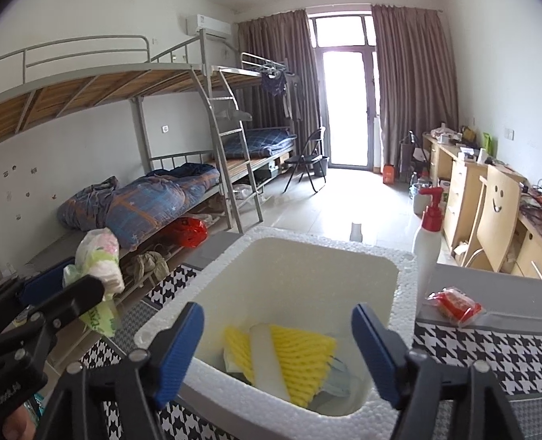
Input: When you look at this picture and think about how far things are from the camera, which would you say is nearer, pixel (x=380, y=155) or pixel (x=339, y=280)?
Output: pixel (x=339, y=280)
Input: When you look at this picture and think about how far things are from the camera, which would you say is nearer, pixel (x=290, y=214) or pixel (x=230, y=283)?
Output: pixel (x=230, y=283)
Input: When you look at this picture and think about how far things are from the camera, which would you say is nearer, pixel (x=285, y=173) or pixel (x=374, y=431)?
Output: pixel (x=374, y=431)
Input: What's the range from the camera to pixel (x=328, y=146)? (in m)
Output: 3.69
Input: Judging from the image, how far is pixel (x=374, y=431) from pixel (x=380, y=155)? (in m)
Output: 3.87
